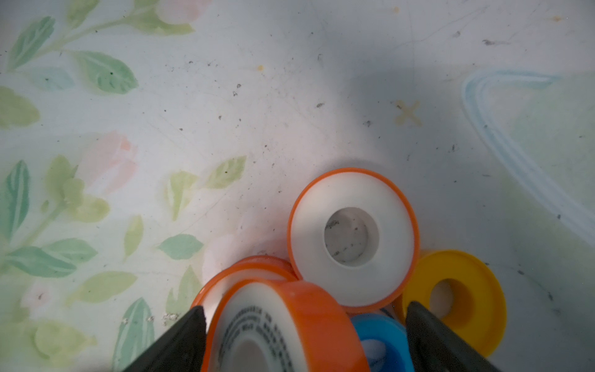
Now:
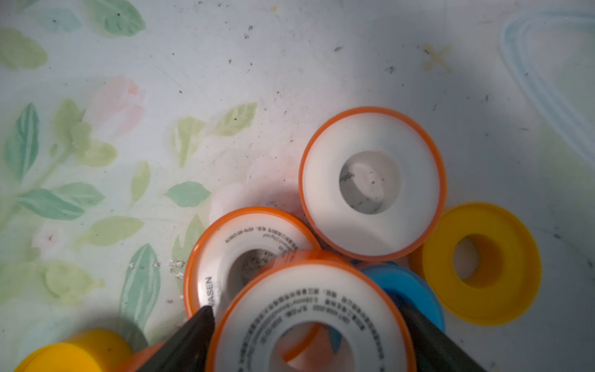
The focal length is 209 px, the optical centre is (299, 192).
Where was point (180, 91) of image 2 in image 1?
[173, 146]
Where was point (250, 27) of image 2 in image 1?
[238, 85]
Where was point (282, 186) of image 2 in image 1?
[272, 235]
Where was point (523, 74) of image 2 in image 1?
[483, 126]
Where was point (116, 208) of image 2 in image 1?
[109, 263]
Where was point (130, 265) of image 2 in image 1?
[123, 320]
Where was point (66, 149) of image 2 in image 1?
[58, 205]
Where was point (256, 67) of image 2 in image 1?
[245, 122]
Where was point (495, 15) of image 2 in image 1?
[456, 74]
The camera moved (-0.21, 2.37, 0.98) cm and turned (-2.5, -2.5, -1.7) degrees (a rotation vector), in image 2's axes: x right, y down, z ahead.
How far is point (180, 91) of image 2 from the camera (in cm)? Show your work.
Match in image 1: (173, 146)
Lens distortion: small, but non-square pixels can throw off triangulation
Estimated depth ≈ 14.1 cm
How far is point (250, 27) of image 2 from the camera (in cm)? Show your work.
Match in image 1: (238, 85)
Lens distortion: small, but non-square pixels can throw off triangulation
Estimated depth ≈ 14.5 cm
